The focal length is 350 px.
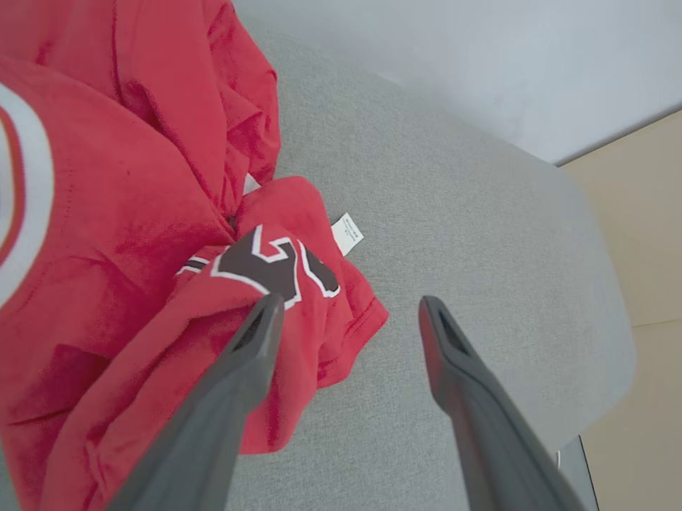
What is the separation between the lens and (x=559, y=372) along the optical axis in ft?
1.251

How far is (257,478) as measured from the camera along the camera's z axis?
195 millimetres

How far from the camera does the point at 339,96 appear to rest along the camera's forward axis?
0.320 meters

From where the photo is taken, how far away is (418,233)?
0.324m

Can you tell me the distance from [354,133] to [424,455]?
27.5 centimetres

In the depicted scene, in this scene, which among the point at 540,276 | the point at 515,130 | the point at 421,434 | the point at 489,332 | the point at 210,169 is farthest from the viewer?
the point at 515,130

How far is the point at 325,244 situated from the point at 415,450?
17.4 cm

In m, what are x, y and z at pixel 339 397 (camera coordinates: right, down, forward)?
(-0.002, 0.098, 0.235)

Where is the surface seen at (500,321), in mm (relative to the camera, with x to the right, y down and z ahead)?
(161, 67, 347)

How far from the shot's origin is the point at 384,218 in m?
0.308

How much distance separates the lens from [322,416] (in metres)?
0.225

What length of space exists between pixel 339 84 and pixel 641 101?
0.735 meters

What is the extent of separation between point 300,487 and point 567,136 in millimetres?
887

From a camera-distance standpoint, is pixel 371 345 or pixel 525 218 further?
pixel 525 218

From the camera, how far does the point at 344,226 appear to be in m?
0.276

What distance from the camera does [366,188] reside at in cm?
30.8

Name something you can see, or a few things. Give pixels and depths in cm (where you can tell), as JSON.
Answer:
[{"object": "seat", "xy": [470, 235], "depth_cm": 36.8}, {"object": "clothing", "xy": [114, 235]}]

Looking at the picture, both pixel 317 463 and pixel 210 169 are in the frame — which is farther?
pixel 317 463
